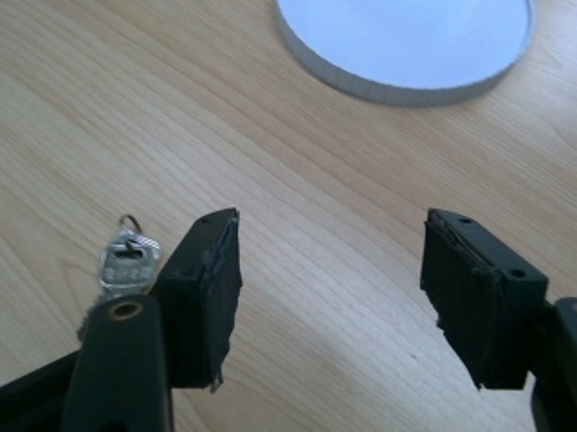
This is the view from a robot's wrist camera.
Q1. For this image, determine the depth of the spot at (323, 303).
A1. 18.3 centimeters

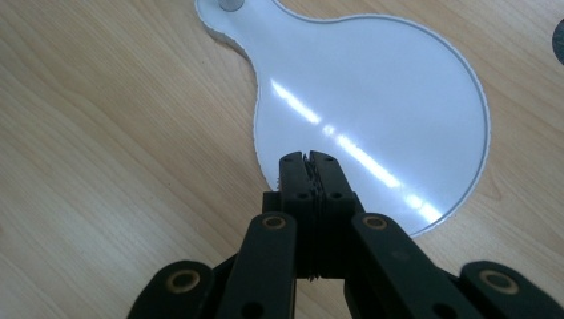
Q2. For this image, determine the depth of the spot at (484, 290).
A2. 5.2 centimeters

